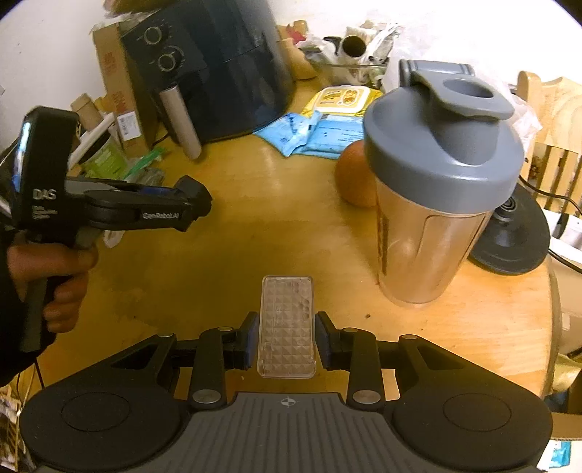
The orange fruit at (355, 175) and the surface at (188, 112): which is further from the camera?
The surface at (188, 112)
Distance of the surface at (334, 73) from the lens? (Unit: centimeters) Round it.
Approx. 38 cm
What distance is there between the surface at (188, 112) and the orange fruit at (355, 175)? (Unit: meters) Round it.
Approx. 0.32 m
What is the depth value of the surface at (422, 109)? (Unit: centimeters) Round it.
Approx. 10 cm
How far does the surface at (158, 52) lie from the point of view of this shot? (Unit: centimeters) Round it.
Approx. 30 cm
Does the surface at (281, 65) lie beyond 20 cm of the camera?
Yes
